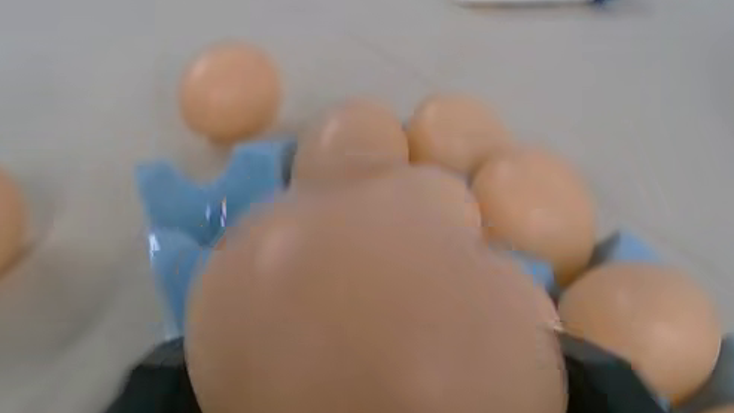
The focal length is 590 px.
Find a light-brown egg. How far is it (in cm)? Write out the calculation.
Position in the image: (648, 313)
Edge pixels: (584, 275), (715, 363)
Size in pixels = sqrt((715 - 584)**2 + (363 - 275)**2) = 158 px
Actual size ~ 4.0 cm
Depth = focal length * actual size / size in pixels = 590 * 4.0 / 158 = 14.9 cm
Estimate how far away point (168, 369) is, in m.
0.076
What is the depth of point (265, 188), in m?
0.214
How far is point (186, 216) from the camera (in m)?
0.204
